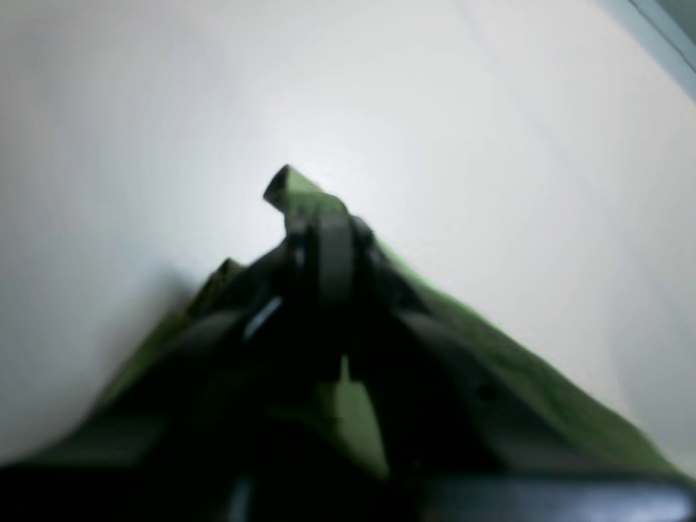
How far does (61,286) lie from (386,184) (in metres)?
0.192

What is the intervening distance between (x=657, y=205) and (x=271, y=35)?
1.247ft

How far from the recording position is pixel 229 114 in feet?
0.757

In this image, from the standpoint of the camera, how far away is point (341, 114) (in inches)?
10.49

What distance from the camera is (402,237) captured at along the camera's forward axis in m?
0.259

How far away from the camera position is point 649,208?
1.263 feet

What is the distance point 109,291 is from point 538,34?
0.436 metres

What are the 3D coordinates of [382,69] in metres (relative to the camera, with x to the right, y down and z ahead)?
(0.025, -0.142, 0.296)

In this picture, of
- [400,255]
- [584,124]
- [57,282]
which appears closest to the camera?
[57,282]

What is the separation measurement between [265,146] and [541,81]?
0.920 feet

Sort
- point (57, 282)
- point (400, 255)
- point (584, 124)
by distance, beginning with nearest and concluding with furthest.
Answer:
point (57, 282)
point (400, 255)
point (584, 124)

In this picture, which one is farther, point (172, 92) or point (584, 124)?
point (584, 124)

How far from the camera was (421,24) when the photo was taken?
329 millimetres

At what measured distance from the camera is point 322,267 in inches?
4.00

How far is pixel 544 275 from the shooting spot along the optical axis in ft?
0.993

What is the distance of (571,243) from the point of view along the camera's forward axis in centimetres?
32.5

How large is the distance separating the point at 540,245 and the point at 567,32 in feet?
0.850

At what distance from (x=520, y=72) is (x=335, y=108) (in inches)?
7.94

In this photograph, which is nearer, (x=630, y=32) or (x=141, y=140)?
(x=141, y=140)

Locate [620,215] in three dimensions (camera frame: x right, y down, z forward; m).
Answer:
(0.239, -0.040, 0.362)

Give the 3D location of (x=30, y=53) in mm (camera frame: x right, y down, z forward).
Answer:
(-166, -109, 193)

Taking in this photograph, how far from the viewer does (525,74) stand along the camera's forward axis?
0.366m

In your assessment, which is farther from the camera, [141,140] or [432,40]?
[432,40]
